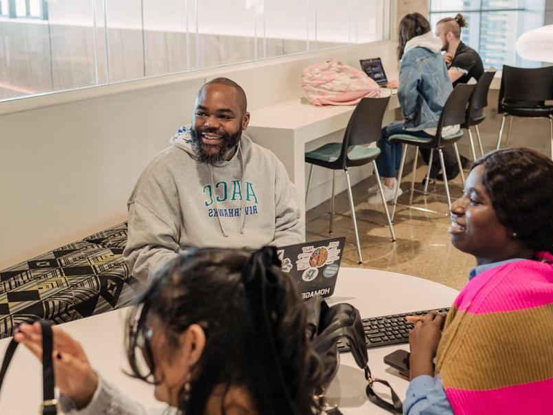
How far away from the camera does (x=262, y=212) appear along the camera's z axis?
88.7 inches

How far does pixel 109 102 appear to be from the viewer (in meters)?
3.53

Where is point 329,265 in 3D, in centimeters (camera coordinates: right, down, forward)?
(13, 14, 181)

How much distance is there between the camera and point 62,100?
10.7 ft

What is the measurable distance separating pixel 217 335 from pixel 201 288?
0.06m

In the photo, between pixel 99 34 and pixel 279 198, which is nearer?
pixel 279 198

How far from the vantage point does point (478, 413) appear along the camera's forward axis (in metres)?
1.28

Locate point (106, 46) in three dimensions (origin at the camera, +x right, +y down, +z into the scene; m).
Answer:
(-0.84, -0.79, 3.67)

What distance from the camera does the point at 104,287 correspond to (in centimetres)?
280

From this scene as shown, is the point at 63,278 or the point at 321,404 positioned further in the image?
the point at 63,278

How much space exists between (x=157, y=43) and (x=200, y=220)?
2.05m

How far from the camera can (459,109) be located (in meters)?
4.89

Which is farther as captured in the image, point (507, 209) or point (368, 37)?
point (368, 37)

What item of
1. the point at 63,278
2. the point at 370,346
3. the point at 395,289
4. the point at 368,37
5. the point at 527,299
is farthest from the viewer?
the point at 368,37

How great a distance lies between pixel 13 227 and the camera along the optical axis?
3.10m

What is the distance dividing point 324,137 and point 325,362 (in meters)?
4.29

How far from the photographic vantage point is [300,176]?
13.6ft

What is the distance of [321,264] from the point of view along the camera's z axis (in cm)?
179

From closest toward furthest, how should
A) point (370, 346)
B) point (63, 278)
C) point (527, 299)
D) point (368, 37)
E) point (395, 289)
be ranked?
point (527, 299), point (370, 346), point (395, 289), point (63, 278), point (368, 37)

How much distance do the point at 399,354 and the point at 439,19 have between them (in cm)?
570

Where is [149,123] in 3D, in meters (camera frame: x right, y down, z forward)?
(-0.65, -0.43, 3.80)

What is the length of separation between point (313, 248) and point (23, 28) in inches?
82.0

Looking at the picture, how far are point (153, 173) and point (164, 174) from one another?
0.11 feet
